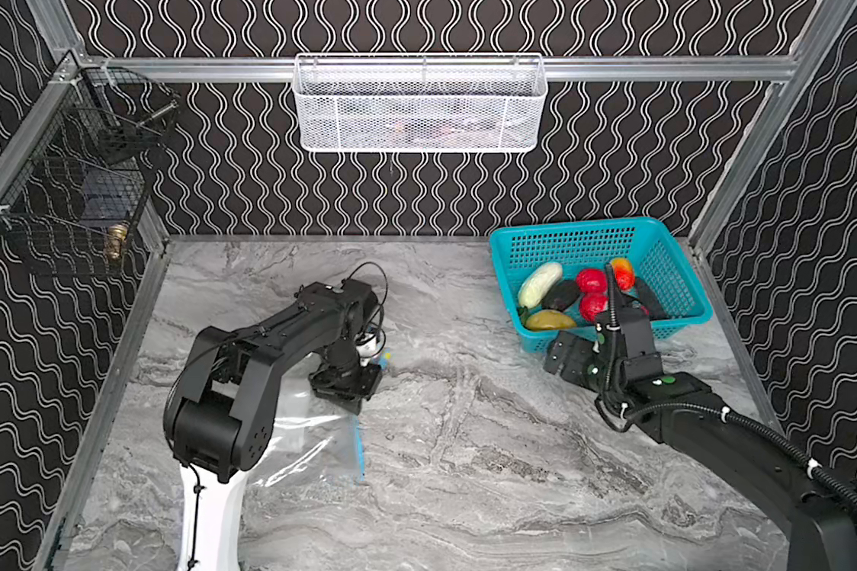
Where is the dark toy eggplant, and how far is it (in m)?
(560, 296), 1.082 m
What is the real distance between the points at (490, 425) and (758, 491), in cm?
47.9
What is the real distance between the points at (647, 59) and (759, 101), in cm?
23.1
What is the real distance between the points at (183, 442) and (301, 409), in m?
0.413
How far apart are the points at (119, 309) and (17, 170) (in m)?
0.412
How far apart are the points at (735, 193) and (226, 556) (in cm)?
111.0
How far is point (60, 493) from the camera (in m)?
0.937
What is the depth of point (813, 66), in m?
0.928
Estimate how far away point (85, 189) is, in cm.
92.6
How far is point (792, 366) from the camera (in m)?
0.974
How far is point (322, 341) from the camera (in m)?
0.716
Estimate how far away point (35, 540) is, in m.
0.873
